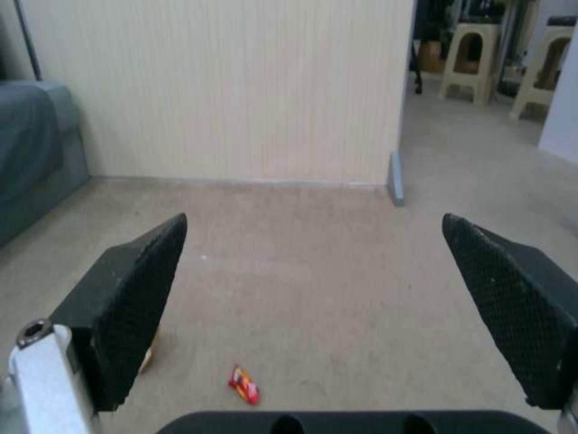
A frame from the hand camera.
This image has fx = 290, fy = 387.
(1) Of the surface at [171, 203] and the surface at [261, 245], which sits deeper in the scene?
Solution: the surface at [171, 203]
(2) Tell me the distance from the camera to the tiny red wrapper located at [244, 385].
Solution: 52.8 cm
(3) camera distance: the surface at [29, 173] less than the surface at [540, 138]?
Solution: yes
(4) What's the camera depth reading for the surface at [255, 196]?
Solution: 109.9 cm
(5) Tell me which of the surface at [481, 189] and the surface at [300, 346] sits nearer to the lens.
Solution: the surface at [300, 346]
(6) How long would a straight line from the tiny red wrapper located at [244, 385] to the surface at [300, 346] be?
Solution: 12.8 cm
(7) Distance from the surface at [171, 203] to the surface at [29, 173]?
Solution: 39.5 cm
